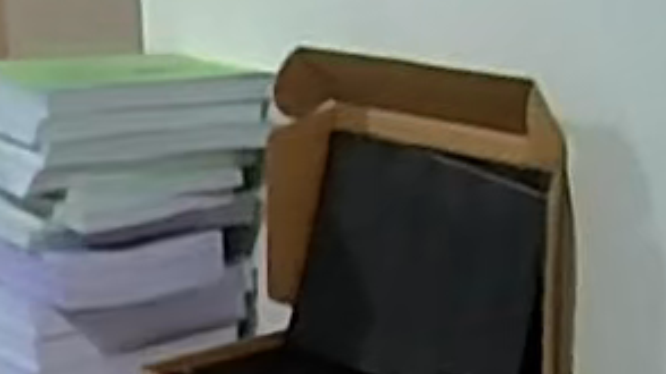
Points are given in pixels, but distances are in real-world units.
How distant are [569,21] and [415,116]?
7.53 inches

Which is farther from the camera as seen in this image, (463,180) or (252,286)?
(252,286)

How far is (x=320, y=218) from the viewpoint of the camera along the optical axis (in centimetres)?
162.2

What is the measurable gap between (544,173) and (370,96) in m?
0.280

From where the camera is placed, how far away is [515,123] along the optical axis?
1363 mm

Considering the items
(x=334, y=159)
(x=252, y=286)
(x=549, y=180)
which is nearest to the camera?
(x=549, y=180)

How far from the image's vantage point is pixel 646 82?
1.345 m

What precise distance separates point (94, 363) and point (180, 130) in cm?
31.0

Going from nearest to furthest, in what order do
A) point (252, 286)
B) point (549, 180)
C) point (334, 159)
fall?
point (549, 180), point (334, 159), point (252, 286)

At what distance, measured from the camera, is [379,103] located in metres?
1.540

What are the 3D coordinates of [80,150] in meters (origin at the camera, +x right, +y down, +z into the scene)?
(-0.305, -0.043, 1.744)

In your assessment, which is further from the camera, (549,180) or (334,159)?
(334,159)

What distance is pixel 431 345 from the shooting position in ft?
4.865

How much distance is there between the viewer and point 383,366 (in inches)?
60.83

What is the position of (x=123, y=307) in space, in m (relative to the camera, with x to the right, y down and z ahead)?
(-0.258, 0.149, 1.759)

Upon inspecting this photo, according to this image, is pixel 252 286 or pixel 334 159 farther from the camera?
pixel 252 286

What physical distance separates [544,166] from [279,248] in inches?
17.42

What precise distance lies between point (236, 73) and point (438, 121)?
0.362 metres

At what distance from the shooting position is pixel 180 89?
173.6cm

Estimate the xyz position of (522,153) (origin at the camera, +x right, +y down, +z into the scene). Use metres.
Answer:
(0.184, -0.033, 1.353)

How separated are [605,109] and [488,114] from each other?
12.3 centimetres

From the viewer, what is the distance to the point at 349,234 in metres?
1.581

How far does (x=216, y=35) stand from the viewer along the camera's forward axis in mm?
1916
